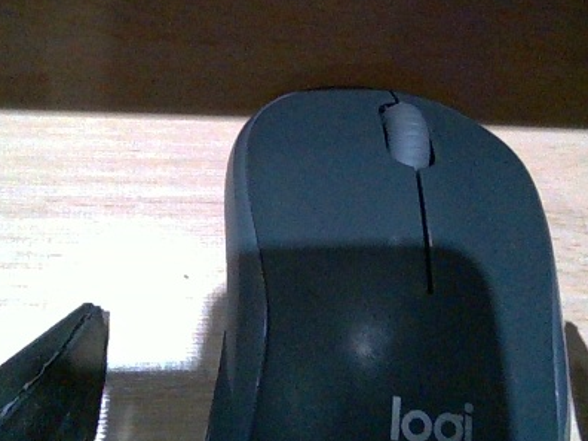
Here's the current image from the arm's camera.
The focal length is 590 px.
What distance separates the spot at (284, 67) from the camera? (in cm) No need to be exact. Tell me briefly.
The distance between the lens and the spot at (284, 67) is 14 centimetres.

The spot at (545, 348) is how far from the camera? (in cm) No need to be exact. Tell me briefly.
The camera is separated from the spot at (545, 348) by 9 centimetres.

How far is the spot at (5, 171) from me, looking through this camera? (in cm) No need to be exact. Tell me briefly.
The estimated depth of the spot at (5, 171) from the camera is 12 centimetres.

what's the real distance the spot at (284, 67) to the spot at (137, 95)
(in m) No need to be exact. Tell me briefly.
Taking depth into account, the spot at (284, 67) and the spot at (137, 95) are 0.03 metres apart.

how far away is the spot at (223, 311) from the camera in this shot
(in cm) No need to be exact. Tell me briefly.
The spot at (223, 311) sits 12 centimetres from the camera.

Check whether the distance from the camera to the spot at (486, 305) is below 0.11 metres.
yes

